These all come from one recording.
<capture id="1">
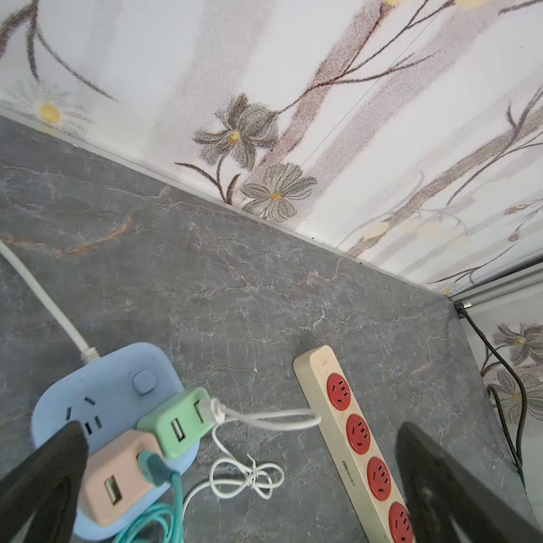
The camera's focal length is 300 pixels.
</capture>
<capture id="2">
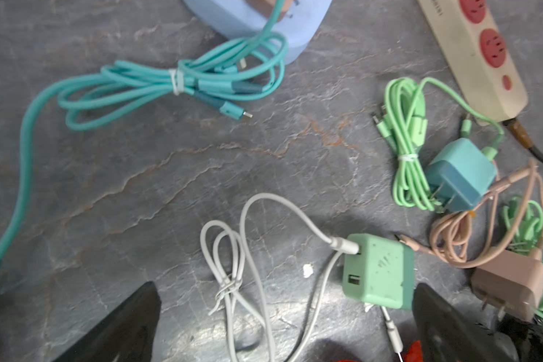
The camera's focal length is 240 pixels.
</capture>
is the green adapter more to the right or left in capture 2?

Right

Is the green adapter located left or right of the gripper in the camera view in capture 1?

Left

